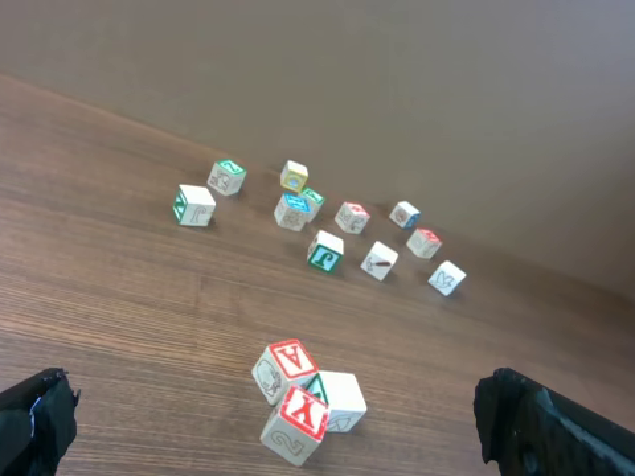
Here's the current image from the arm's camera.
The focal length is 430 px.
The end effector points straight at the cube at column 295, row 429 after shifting 1 cm right and 14 cm down.
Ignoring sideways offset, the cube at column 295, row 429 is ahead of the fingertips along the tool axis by 11 cm.
